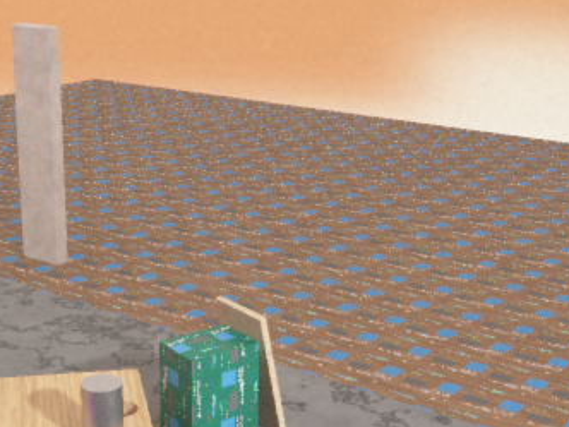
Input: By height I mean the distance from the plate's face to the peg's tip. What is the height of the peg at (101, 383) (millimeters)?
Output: 59 mm
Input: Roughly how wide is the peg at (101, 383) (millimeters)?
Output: 37 mm
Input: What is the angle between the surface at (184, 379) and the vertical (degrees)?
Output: 0 deg
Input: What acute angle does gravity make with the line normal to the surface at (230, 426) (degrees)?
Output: 90 deg
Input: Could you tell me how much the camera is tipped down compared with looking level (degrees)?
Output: 16 deg
